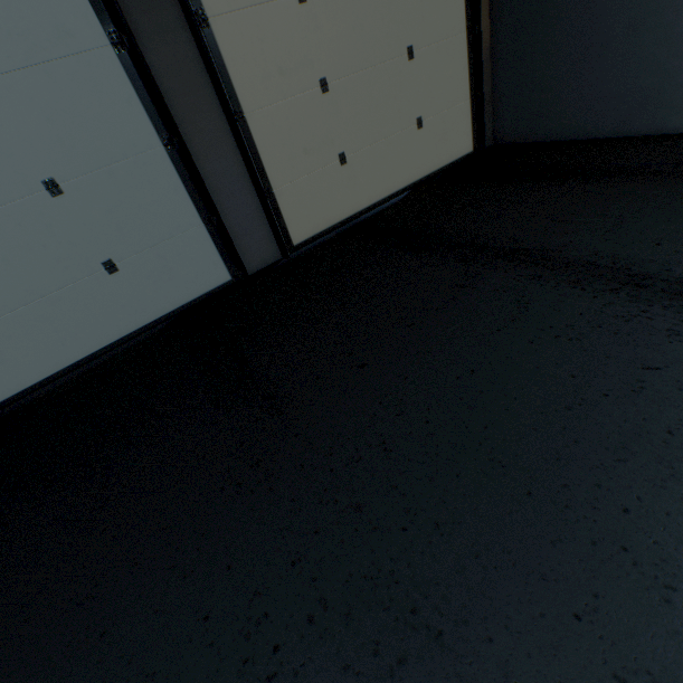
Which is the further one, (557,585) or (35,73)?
(35,73)

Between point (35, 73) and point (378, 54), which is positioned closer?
point (35, 73)

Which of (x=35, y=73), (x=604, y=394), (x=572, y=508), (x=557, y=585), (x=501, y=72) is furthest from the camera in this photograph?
(x=501, y=72)

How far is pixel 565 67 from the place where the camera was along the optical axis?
311 centimetres

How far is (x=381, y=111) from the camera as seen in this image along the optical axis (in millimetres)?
3077

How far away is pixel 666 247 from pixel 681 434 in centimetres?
114

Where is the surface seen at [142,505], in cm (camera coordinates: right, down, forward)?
(-77, 64, 137)

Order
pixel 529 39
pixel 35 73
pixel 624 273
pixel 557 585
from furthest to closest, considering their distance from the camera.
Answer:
1. pixel 529 39
2. pixel 35 73
3. pixel 624 273
4. pixel 557 585

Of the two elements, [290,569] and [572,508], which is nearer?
[572,508]

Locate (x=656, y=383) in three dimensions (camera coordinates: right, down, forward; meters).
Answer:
(1.03, 0.14, 1.18)

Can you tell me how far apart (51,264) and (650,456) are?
302cm

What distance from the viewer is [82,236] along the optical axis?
88.1 inches

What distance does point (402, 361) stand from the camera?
1609 millimetres

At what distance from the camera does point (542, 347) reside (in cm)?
145

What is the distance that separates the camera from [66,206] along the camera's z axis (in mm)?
2146

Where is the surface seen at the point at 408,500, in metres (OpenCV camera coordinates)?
(0.21, 0.49, 1.10)

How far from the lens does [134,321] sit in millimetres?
2580

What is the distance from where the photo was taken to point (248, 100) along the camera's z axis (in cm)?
249

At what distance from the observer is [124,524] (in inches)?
52.0

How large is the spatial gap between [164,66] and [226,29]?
1.52ft

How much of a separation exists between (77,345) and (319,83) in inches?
101

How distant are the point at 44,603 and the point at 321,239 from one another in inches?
109

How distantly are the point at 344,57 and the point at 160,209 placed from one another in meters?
1.80
